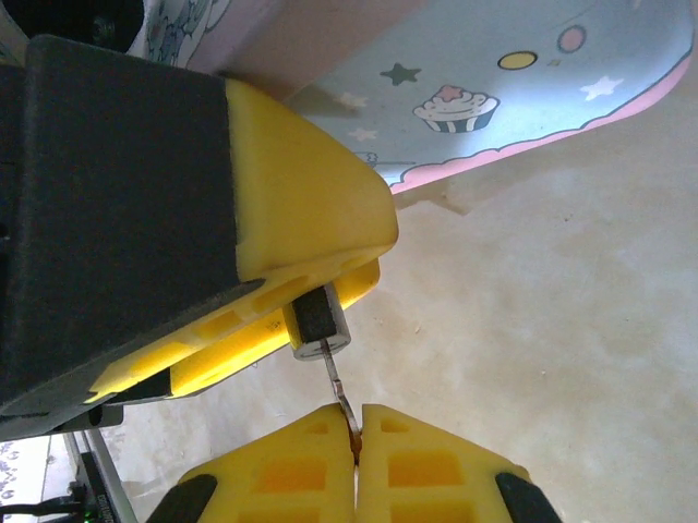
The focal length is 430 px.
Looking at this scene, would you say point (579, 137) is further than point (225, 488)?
Yes

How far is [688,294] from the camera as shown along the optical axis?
0.089 meters

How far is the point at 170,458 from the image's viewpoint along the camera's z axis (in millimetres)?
285

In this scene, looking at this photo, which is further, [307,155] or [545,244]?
[545,244]

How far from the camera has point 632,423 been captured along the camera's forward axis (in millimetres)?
95

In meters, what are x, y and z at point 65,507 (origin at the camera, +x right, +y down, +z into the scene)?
(-0.244, 0.208, 0.365)

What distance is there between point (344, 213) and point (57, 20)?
0.296 feet

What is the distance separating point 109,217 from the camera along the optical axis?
0.063m

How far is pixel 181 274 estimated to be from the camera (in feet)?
0.212

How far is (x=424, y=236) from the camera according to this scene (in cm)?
14.3

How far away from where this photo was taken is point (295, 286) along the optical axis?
3.09 inches

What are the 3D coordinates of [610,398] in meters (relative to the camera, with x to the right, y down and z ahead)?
(0.060, 0.031, 0.098)

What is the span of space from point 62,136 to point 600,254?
11.1 cm

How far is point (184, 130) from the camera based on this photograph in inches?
2.72

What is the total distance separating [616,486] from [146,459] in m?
0.323

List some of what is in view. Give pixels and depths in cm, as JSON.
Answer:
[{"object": "padlock", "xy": [316, 319], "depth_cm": 8.8}]

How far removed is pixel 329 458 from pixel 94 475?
1.394ft

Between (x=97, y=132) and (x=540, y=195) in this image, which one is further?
(x=540, y=195)
